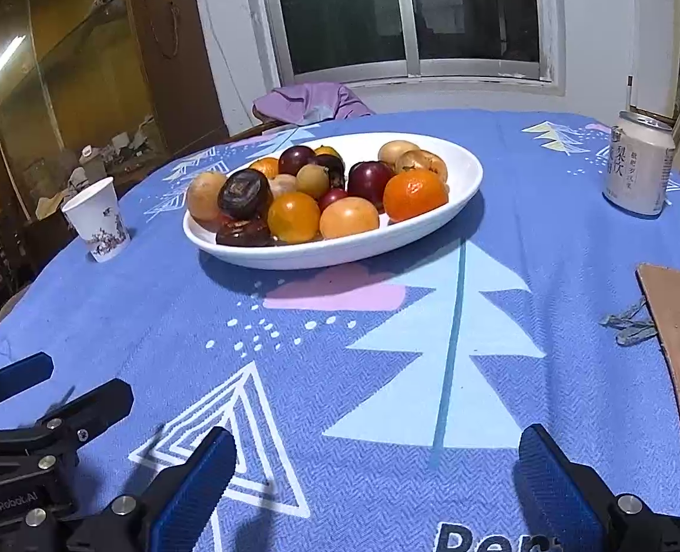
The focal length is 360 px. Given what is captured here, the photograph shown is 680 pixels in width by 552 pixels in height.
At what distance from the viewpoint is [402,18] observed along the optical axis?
1.150 metres

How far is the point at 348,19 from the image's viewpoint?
1.227 metres

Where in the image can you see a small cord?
(627, 325)

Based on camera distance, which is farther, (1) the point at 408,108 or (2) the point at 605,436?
(1) the point at 408,108

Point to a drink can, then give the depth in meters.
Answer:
(639, 172), 0.223 meters

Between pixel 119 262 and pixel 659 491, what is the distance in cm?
47.1

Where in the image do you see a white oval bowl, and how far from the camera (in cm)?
(354,257), 21.8 cm

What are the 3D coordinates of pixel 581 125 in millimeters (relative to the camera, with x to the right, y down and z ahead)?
(371, -258, 449)

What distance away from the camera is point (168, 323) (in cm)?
23.7

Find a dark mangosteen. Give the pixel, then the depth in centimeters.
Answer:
[243,194], 25.8 centimeters

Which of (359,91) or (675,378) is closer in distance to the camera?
(675,378)

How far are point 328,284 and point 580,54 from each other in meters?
1.416

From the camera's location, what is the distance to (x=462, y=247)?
9.45 inches

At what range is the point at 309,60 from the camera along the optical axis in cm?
137.8

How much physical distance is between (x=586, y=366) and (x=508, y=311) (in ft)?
0.177

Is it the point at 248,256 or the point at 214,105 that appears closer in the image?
the point at 248,256

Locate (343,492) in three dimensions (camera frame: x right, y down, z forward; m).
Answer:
(0.000, 0.084, 0.123)

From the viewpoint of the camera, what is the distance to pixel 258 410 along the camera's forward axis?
0.164 meters

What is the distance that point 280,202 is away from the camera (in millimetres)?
252

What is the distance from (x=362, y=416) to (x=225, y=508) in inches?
2.91

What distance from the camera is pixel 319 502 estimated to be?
4.77 inches
